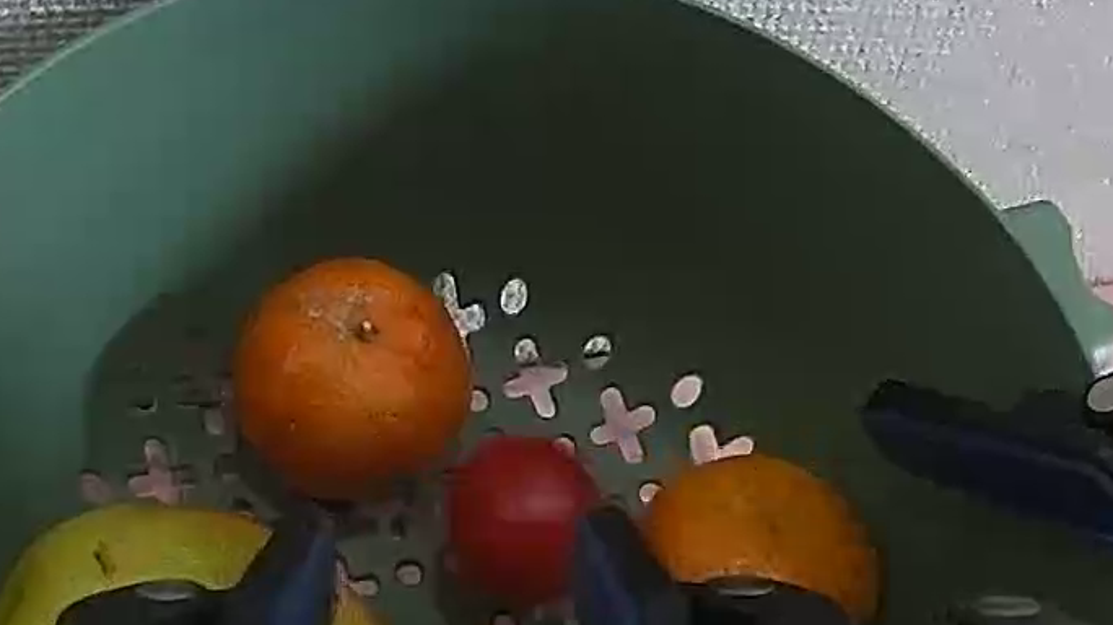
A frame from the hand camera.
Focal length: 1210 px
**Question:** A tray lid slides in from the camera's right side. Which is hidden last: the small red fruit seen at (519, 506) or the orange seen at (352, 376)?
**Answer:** the orange

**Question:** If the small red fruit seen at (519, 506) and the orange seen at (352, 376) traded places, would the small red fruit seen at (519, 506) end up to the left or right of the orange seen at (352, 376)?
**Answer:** left

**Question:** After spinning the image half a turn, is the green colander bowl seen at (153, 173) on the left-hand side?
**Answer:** no

